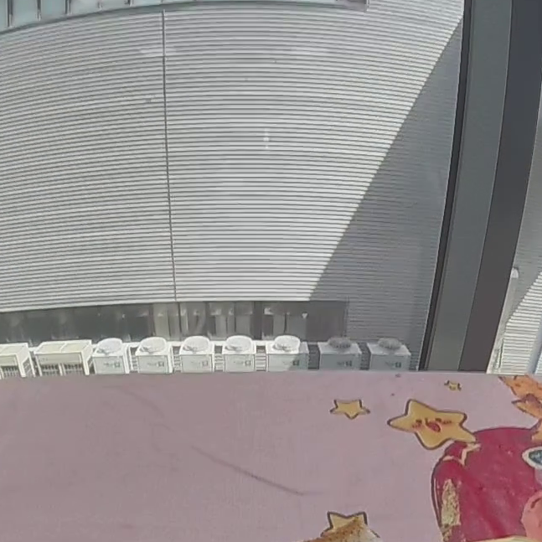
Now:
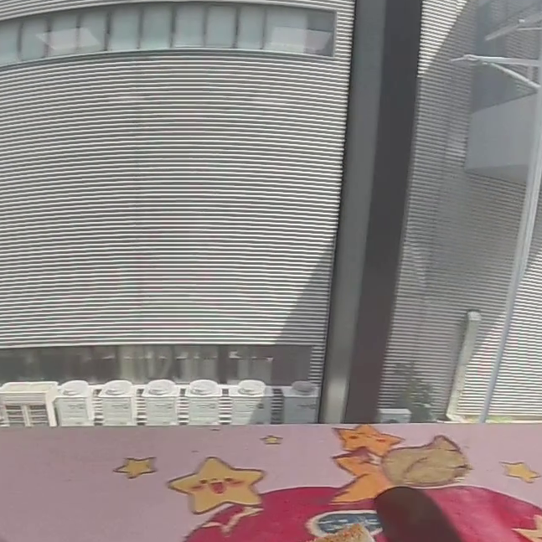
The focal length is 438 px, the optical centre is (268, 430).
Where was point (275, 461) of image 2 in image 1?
[467, 403]
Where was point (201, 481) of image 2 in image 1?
[416, 420]
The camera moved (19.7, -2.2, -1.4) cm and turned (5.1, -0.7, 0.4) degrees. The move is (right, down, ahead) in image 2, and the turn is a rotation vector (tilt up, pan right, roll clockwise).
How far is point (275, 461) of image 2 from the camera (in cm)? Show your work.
Match in image 1: (467, 403)
Lens distortion: too large to triangulate
Depth ≈ 42.6 cm
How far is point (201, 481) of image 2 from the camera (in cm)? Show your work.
Match in image 1: (416, 420)
Lens distortion: small
With the camera's turn undone = (416, 420) rotated by (-5.1, 0.7, -0.4) degrees = (422, 458)
Shift in x = 422 − 201 = 221 px
Pixels from centre = 422 − 268 = 154 px
Depth = (focal length × move right − pixels from centre × move ahead) / shift = (438 × 19.7 − 154 × (-1.4)) / 221 = (8628.6 − (-215.6)) / 221 = 8844.2 / 221 = 40.0 cm
